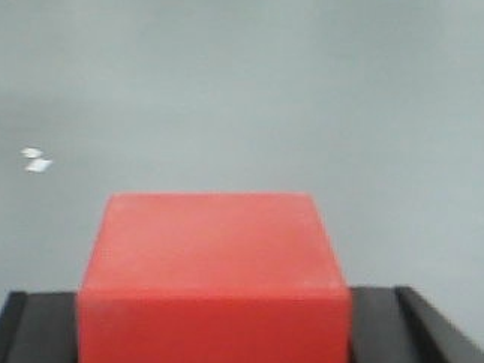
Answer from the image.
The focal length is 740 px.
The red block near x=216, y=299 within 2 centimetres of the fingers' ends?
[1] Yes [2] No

[2]

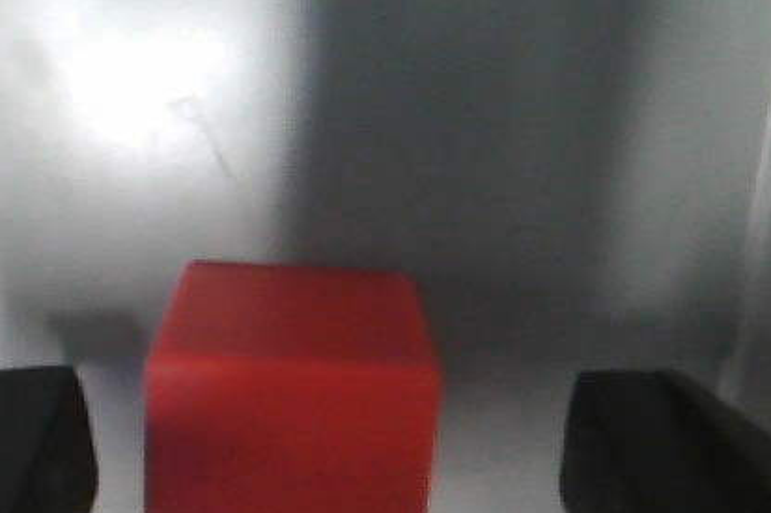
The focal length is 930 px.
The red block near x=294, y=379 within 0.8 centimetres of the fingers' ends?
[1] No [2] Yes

[1]

